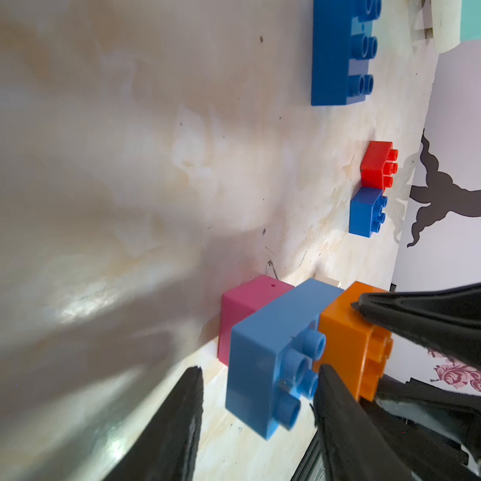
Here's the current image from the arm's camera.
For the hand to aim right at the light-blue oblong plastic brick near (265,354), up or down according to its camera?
Up
